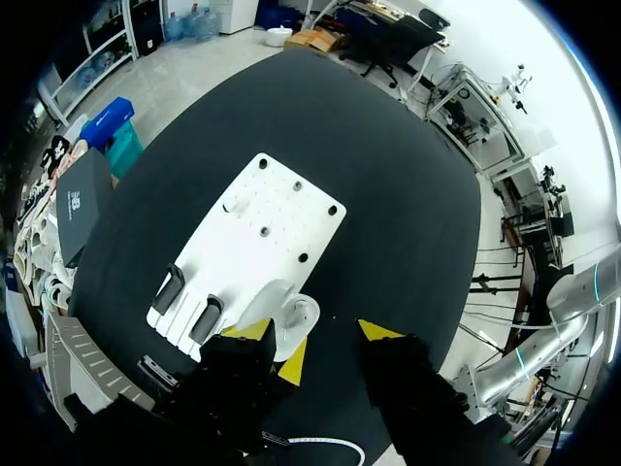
hey which is further back, pixel <416, 232> or pixel <192, 323>
pixel <416, 232>
Which of the two, pixel <388, 303> or pixel <325, 376>, is further from the camera?
pixel <388, 303>
Can you measure pixel <325, 376> to pixel <416, 232>? Give it in centimetres. Just the number.
28.7
Length of the straight line joining pixel <254, 84> and pixel <404, 94>? Give it in centimetres. Just the number.
206.4
What is the distance between the camera and pixel <254, 84>? Give it in centimetres. Just the number.
30.7
How far do you reckon pixel <388, 303> is from pixel <343, 81>? Give it in centimetres. Just the number.
49.3
depth from camera for pixel <404, 94>
Give it in centimetres. Just the number.
157.2
